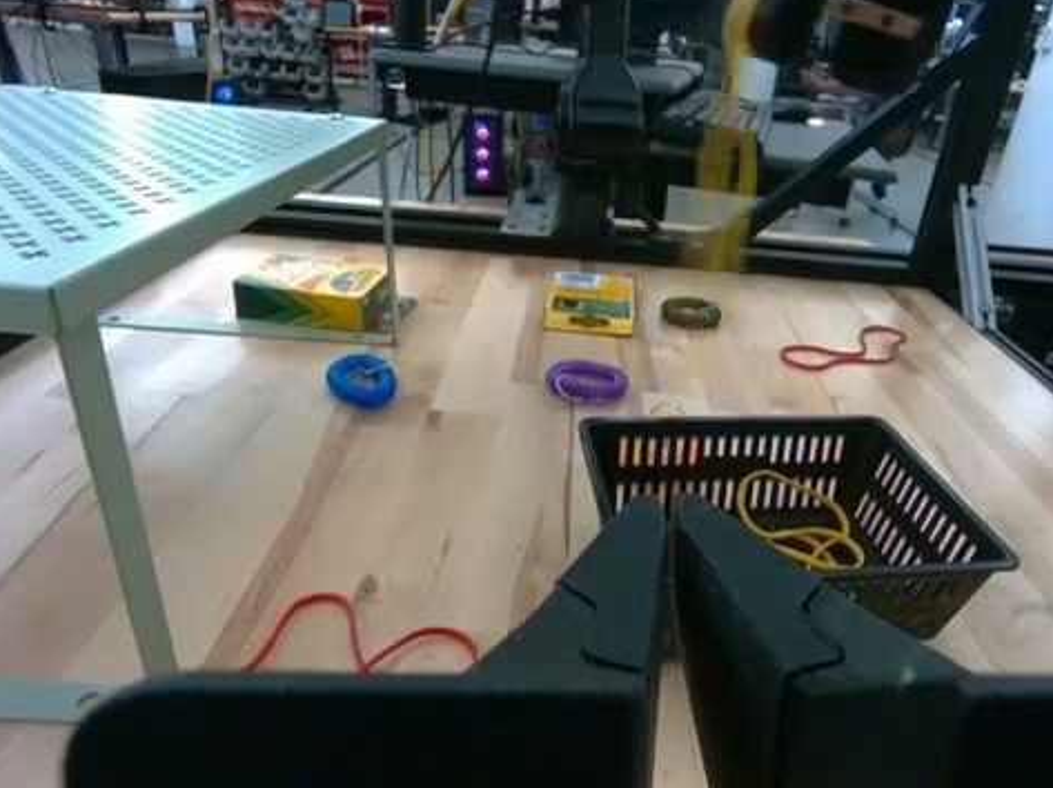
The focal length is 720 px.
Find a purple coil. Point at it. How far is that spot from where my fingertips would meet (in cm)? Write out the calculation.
Where the fingertips would meet: pixel (669, 520), depth ≈ 11.0 cm
Purple coil: pixel (584, 379), depth ≈ 49.2 cm
Ahead = object depth - fingertip depth = 49.2 - 11.0 = 38.2 cm
Right of the fingertips ≈ -2.3 cm
Down from the fingertips ≈ -2.9 cm
Distance = sqrt(ahead^2 + right^2 + down^2) = sqrt(38.2^2 + (-2.3)^2 + (-2.9)^2) = 38.4 cm
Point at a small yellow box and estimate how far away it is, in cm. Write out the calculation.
Location: (326, 294)
Edge pixels: (232, 286), (388, 298)
Size in pixels = sqrt((388 - 232)^2 + (298 - 286)^2) = 156 px
Physical size ≈ 11.2 cm
Depth = focal length * physical size / size in pixels = 720 * 11.2 / 156 = 51.7 cm
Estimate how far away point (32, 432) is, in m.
0.381
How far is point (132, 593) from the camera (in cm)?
21.6
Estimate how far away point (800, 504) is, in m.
0.368
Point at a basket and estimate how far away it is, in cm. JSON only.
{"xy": [920, 524], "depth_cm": 32.0}
